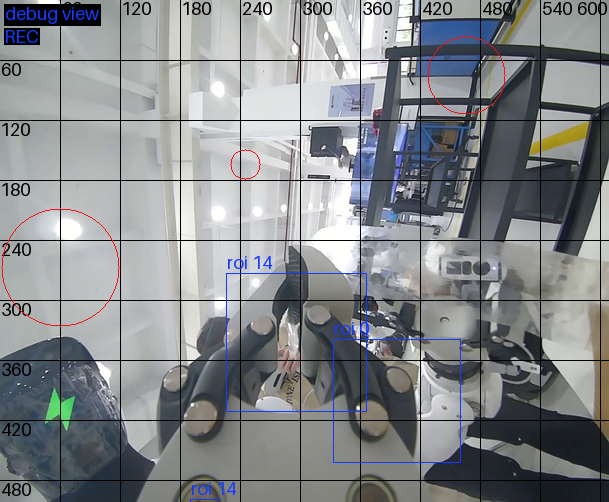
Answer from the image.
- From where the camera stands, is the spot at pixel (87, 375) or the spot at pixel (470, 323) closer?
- The spot at pixel (470, 323).
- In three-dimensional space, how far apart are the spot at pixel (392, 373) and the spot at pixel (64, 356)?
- Estimated: 47.6 cm.
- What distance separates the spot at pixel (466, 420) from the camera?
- About 28.5 cm.
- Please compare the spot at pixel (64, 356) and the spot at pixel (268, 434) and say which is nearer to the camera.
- Should be the spot at pixel (268, 434).
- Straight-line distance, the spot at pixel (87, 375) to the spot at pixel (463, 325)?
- 50.5 cm or so.
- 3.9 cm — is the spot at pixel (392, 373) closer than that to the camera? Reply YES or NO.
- NO
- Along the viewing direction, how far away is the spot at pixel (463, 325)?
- About 22.2 cm.
